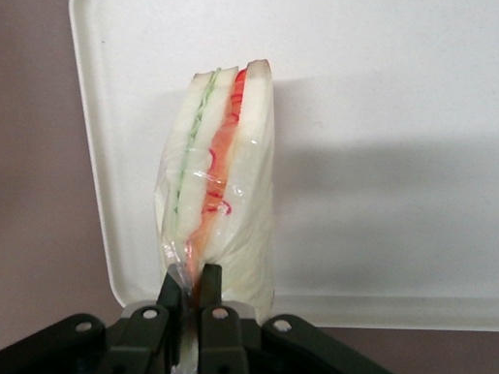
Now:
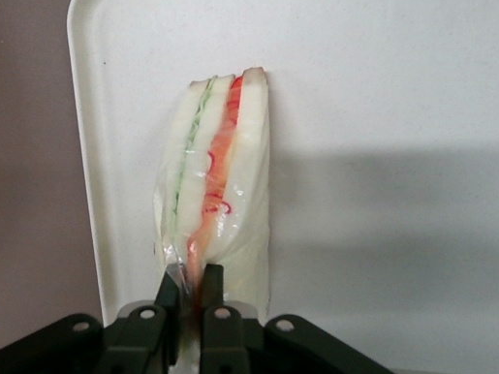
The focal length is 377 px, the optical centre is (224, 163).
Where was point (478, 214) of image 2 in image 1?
[424, 162]
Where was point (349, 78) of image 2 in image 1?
[317, 51]
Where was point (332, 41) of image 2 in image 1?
[302, 19]
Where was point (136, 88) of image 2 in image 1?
[133, 64]
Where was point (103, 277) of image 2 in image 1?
[108, 234]
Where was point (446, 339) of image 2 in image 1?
[402, 269]
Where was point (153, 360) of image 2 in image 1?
on the gripper
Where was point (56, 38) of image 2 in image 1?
[58, 20]
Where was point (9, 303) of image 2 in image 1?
[19, 265]
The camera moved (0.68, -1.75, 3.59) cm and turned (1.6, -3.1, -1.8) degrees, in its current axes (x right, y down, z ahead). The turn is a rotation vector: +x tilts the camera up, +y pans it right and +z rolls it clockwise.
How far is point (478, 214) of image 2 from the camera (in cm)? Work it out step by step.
In image 1: (424, 162)
Lens distortion: small
Without the rotation = (424, 162) rotated by (-1.6, 3.1, 1.8) degrees = (451, 179)
Parallax in y = 179 − 214 = -35 px
Pixels from centre = 179 − 163 = 16 px
Depth = (focal length × move down − pixels from centre × move ahead) / parallax = (377 × (-1.75) − 16 × 3.59) / (-35) = (-659.75 − 57.44) / (-35) = -717.19 / (-35) = 20.5 cm
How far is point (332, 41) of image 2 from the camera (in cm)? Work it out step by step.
In image 1: (302, 19)
Lens distortion: small
Without the rotation = (302, 19) rotated by (-1.6, 3.1, 1.8) degrees = (327, 32)
Parallax in y = 32 − 41 = -9 px, too small to triangulate
Estimated depth ≈ 20.4 cm
